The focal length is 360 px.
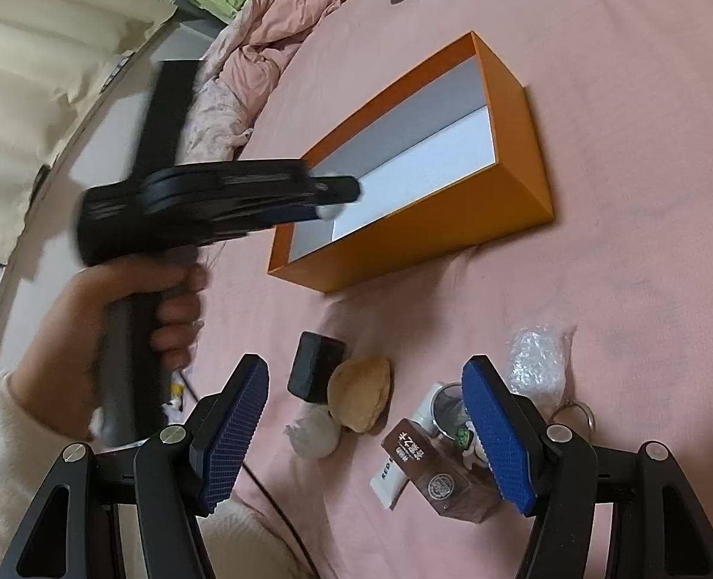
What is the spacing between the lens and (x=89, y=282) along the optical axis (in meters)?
0.154

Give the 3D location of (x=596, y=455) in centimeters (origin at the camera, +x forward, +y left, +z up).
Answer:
(6.3, -5.4, -3.9)

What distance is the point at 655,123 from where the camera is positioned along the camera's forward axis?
0.443 feet

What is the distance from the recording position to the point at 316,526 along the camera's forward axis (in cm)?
24.6

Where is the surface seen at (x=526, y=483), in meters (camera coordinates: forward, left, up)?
(0.065, -0.037, -0.043)

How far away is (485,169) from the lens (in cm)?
16.3

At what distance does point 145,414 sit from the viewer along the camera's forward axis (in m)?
0.173

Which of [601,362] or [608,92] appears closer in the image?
[601,362]

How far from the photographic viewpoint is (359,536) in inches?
8.25

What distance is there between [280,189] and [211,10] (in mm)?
1640

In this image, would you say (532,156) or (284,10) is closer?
(532,156)

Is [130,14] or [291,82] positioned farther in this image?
[130,14]

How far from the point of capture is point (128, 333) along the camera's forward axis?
0.172 metres

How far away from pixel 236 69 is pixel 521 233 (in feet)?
3.746

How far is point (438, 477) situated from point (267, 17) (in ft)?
4.332

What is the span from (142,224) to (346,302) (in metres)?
0.202

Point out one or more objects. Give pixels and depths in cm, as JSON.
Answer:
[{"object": "black block", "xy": [314, 366], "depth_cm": 29.4}, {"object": "pink bed", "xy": [659, 169], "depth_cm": 13.2}, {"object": "brown packet", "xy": [441, 481], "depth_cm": 14.0}, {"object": "tan shell", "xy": [362, 390], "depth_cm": 24.0}]

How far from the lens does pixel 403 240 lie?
0.763 ft
